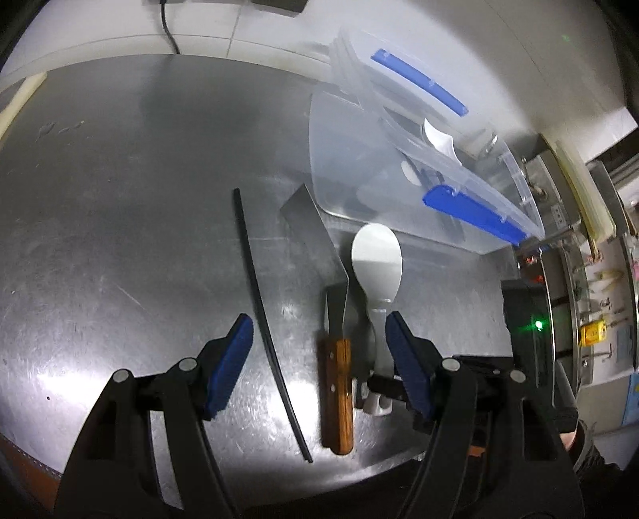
The camera depth at the spot at pixel (262, 258) is twenty-three centimetres.
Looking through the camera, the spot at pixel (400, 346) is about ten centimetres away.
Between the spot at pixel (254, 222) and the spot at pixel (505, 390), the greater distance from the camera belongs to the spot at pixel (254, 222).
The depth of the spot at pixel (169, 195) is twenty-one centimetres.
The depth of the spot at pixel (186, 125) is twenty-four centimetres.
distance from the spot at pixel (400, 346) to the spot at pixel (186, 125) is roughly thirty-two centimetres
The distance separating the spot at pixel (334, 331) and the spot at pixel (254, 222) is roughly thirteen centimetres.
